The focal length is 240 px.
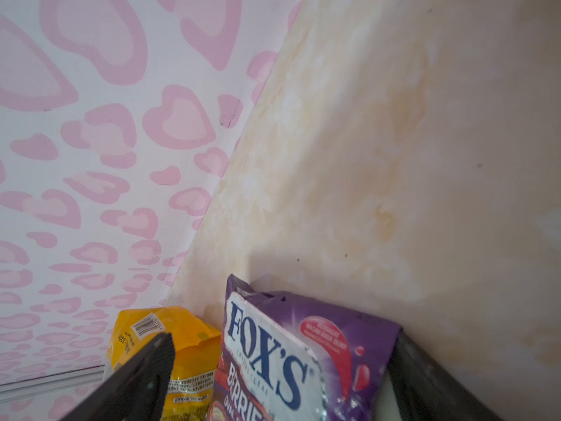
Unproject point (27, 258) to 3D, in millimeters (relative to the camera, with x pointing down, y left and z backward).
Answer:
(65, 369, -339)

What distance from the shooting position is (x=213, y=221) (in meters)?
0.293

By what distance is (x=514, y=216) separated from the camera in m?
0.073

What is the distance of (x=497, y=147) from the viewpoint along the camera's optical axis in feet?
0.255

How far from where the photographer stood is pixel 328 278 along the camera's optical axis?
0.130 m

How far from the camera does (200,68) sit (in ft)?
0.742

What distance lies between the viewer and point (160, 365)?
0.088 m

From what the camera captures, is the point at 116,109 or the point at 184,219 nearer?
the point at 116,109

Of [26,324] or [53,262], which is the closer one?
[53,262]

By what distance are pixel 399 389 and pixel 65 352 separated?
85.4 cm

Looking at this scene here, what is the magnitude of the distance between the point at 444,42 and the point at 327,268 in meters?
0.108

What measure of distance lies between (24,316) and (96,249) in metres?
0.255

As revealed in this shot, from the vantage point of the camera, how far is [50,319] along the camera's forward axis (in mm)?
478

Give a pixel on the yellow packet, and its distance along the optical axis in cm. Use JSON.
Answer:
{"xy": [191, 339], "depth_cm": 21.9}

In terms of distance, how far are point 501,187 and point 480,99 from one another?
3.0 cm

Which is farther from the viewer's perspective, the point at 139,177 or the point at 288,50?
the point at 139,177

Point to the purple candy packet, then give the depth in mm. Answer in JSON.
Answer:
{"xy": [272, 364], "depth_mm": 114}

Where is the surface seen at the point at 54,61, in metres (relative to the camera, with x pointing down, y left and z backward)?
(-0.114, 0.185, -0.192)

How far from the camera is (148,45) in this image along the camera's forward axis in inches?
7.92
